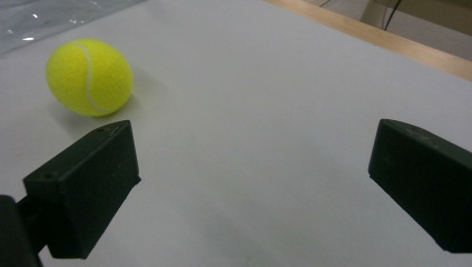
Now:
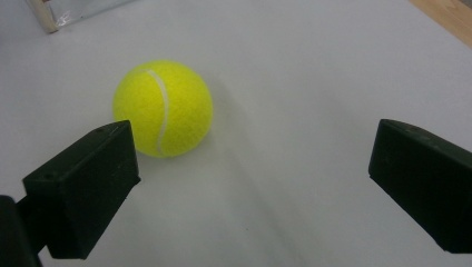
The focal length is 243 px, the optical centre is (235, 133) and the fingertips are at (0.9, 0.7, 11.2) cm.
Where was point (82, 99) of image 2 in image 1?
[20, 100]
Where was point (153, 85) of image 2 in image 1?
[78, 51]
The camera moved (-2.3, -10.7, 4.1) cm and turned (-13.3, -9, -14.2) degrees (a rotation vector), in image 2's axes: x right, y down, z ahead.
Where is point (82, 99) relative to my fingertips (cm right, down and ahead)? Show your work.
Match in image 1: (20, 100)
Lens distortion: small
Corrected for the turn = (20, 100) rotated by (13.3, 9, 14.2) degrees = (86, 1)
Shift in y = 1 - 99 = -98 px
Pixels from centre = 1 - 133 = -132 px
Depth = (focal length * move down - pixels from centre * move ahead) / shift = (243 * (-10.7) - (-132) * 4.1) / (-98) = (-2600.1 - (-541.2)) / (-98) = -2058.9 / (-98) = 21.0 cm
Right of the camera = (x - centre x) * depth / focal length = (82 - 235) * 21.0 / 243 = -13.2 cm
Down from the camera = (y - centre y) * depth / focal length = (99 - 133) * 21.0 / 243 = -2.9 cm
Offset = (right, down, depth) - fingertips = (-13.2, -2.9, 21.0) - (0.9, 0.7, 11.2) = (-14.1, -3.6, 9.8) cm
Between the fingers? no
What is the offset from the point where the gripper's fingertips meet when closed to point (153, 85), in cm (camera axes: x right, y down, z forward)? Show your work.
Match in image 1: (78, 51)
Lens distortion: small
Corrected for the turn = (78, 51) rotated by (13.3, 9, 14.2) degrees = (143, -43)
Shift in y = -43 - 85 = -128 px
Pixels from centre = -43 - 133 = -176 px
Depth = (focal length * move down - pixels from centre * move ahead) / shift = (243 * (-10.7) - (-176) * 4.1) / (-128) = (-2600.1 - (-721.6)) / (-128) = -1878.5 / (-128) = 14.7 cm
Right of the camera = (x - centre x) * depth / focal length = (153 - 235) * 14.7 / 243 = -5.0 cm
Down from the camera = (y - centre y) * depth / focal length = (85 - 133) * 14.7 / 243 = -2.9 cm
Offset = (right, down, depth) - fingertips = (-5.0, -2.9, 14.7) - (0.9, 0.7, 11.2) = (-5.9, -3.6, 3.5) cm
Between the fingers? no
